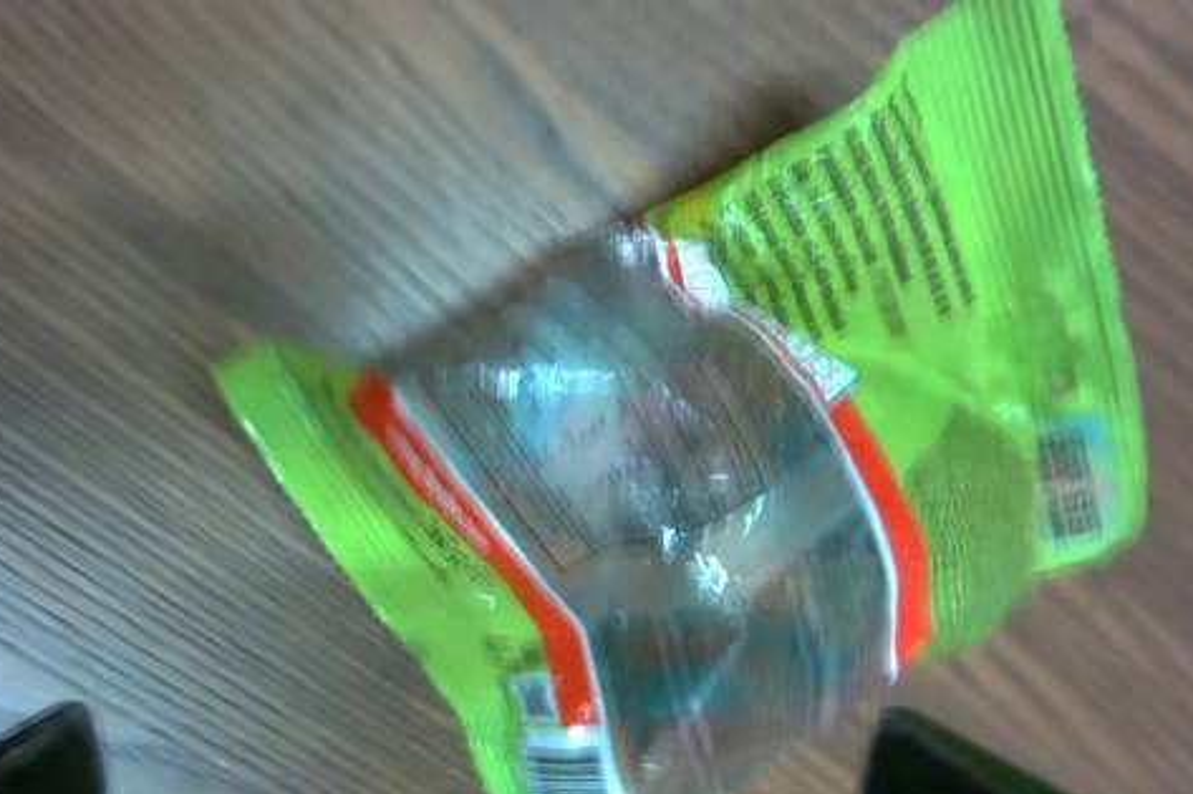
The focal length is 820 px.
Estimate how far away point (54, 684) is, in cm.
16.7
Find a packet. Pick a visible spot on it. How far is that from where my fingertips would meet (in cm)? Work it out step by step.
Where the fingertips would meet: at (477, 750), depth ≈ 9.5 cm
Packet: at (707, 487), depth ≈ 16.3 cm
Forward = object depth - fingertip depth = 16.3 - 9.5 = 6.8 cm
Right of the fingertips ≈ 4.6 cm
Down from the fingertips ≈ -2.7 cm
Distance = sqrt(forward^2 + right^2 + down^2) = sqrt(6.8^2 + 4.6^2 + (-2.7)^2) = 8.6 cm
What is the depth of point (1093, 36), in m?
0.205
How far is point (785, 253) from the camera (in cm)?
16.8
